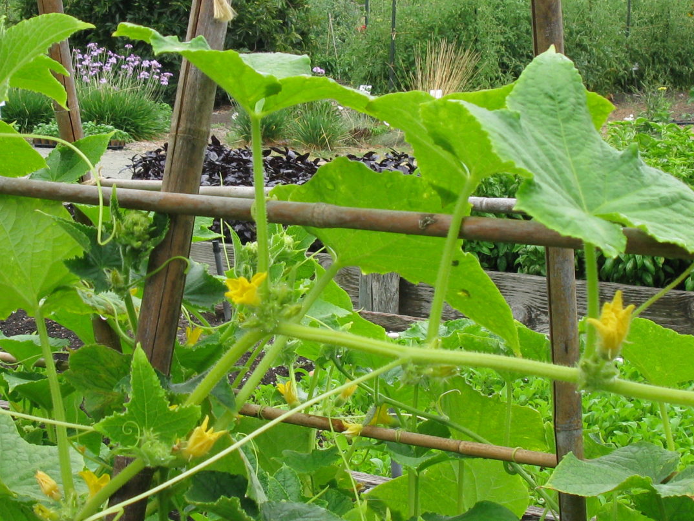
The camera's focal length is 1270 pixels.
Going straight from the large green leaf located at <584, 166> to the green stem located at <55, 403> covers 52.3 centimeters.
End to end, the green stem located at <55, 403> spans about 16.0 centimeters.
